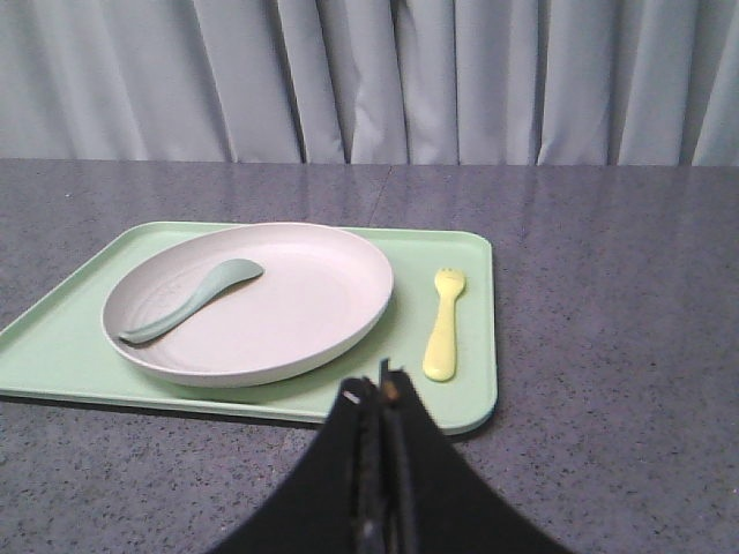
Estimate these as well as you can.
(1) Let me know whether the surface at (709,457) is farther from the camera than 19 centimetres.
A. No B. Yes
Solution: B
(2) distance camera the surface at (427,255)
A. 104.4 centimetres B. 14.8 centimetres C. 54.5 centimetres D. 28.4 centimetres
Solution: C
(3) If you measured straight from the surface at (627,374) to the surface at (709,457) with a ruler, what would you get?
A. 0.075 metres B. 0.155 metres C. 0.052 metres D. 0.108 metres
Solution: A
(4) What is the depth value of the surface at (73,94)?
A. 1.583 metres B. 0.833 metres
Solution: B
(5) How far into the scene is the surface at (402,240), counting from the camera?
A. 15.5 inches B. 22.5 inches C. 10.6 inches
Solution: B
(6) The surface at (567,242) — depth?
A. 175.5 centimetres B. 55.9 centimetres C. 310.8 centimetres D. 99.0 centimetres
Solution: B
